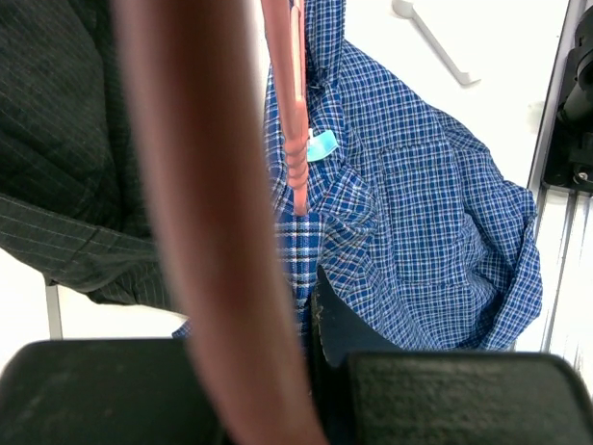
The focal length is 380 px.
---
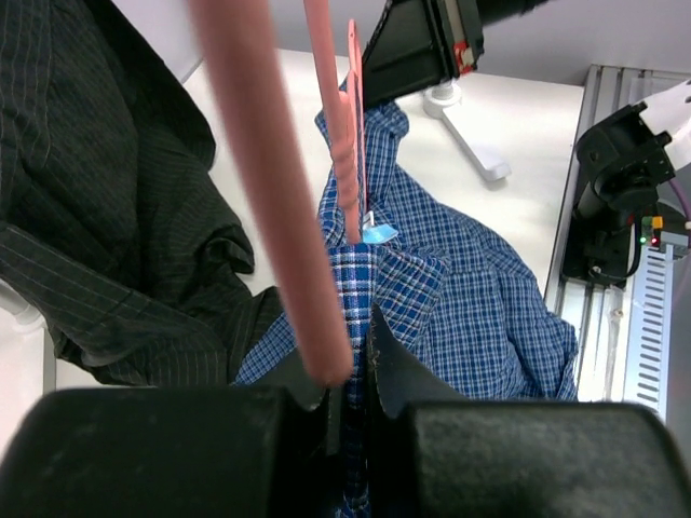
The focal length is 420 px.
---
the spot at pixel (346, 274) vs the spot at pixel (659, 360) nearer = the spot at pixel (346, 274)
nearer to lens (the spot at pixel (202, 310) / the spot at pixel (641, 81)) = the spot at pixel (202, 310)
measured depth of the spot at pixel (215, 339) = 0.460 m
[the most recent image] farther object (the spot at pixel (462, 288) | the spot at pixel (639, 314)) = the spot at pixel (639, 314)
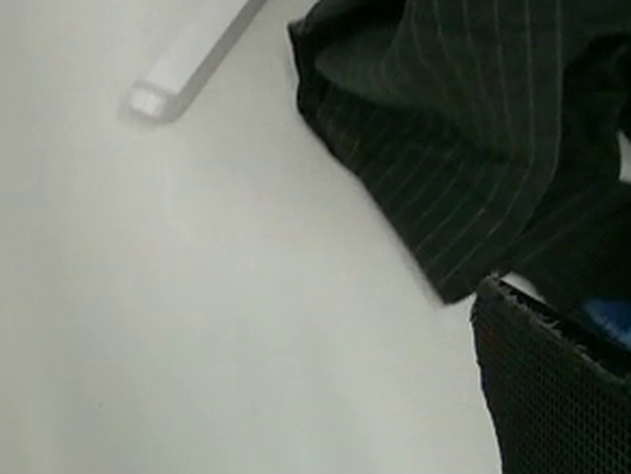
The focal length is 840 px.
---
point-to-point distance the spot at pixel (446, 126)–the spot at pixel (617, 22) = 0.132 m
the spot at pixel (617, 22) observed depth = 0.522 m
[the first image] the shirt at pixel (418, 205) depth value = 0.303 m
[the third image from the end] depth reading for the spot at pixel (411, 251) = 0.309 m
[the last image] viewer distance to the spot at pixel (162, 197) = 0.529 m
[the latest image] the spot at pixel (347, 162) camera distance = 0.530 m
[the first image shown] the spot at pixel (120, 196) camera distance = 0.505 m
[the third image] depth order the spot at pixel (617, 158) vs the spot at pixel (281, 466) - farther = the spot at pixel (617, 158)
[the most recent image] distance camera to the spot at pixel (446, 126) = 0.482 m
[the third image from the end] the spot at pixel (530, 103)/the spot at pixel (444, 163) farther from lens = the spot at pixel (530, 103)
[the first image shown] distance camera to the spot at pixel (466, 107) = 0.485 m
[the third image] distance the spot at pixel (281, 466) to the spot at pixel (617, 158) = 0.276 m
